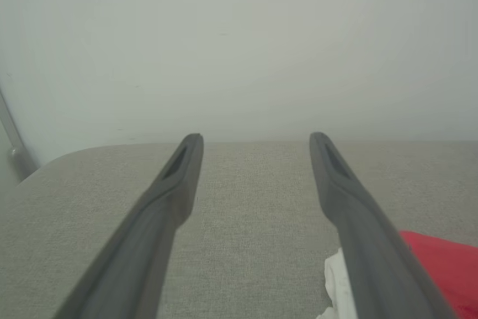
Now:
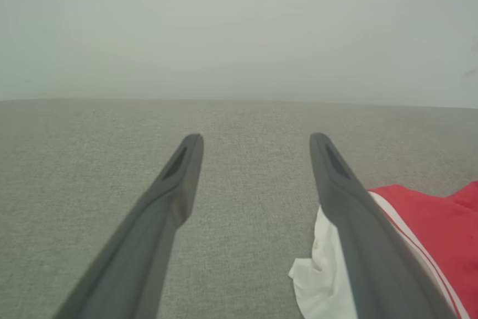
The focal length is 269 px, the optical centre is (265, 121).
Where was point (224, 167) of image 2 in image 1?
[302, 206]
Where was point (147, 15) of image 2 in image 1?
[221, 68]
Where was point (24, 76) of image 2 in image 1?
[119, 124]
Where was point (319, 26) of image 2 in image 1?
[381, 64]
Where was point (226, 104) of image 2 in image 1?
[296, 145]
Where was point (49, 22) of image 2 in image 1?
[142, 79]
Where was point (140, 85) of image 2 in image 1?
[213, 129]
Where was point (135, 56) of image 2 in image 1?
[210, 103]
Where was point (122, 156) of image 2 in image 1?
[210, 195]
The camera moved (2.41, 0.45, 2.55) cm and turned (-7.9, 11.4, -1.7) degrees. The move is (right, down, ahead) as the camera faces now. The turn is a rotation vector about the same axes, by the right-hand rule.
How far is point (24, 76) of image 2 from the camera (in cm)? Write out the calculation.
Match in image 1: (119, 124)
Lens distortion: too large to triangulate
Depth by eye ≈ 55.1 cm
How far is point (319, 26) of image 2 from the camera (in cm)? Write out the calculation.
Match in image 1: (381, 64)
Lens distortion: small
Corrected for the turn = (381, 64) rotated by (7.9, -11.4, 1.7) degrees = (327, 31)
Disparity in x = 327 − 319 = 8 px, too small to triangulate
Depth by eye ≈ 60.7 cm
